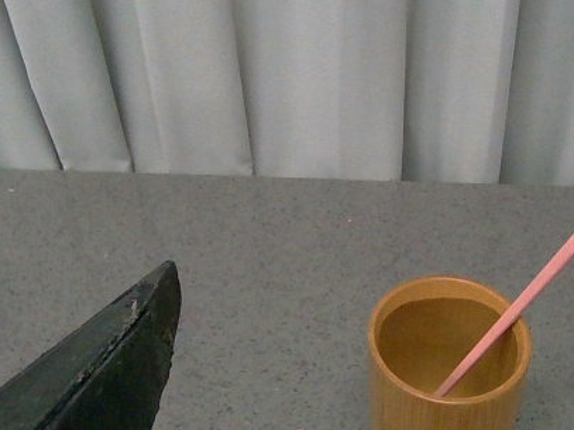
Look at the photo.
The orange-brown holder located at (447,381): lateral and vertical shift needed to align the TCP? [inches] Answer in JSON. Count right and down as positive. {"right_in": 1.7, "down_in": 7.7}
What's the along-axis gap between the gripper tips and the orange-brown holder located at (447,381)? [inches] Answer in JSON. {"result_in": 5.0}
